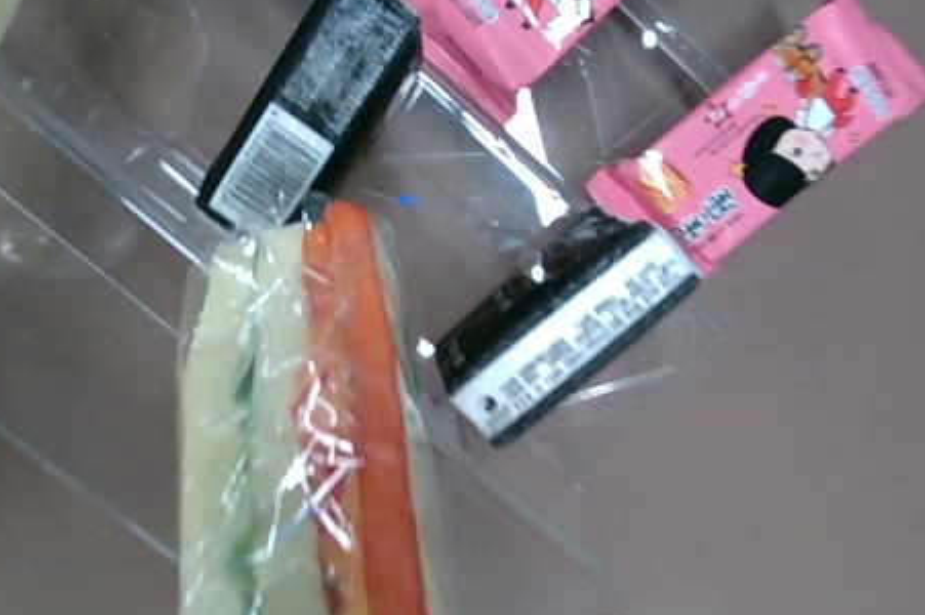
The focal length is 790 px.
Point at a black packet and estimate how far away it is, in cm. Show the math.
Location: (314, 97)
Opposite edges: (265, 82), (362, 144)
Span in pixels = √((362 - 265)² + (144 - 82)²) = 115 px
Real span ≈ 2.9 cm
Depth = focal length × real span / span in pixels = 790 × 2.9 / 115 = 19.9 cm
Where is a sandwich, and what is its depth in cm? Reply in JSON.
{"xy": [308, 568], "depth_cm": 14.7}
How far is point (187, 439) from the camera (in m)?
0.166
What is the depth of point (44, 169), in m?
0.343
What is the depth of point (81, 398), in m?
0.365
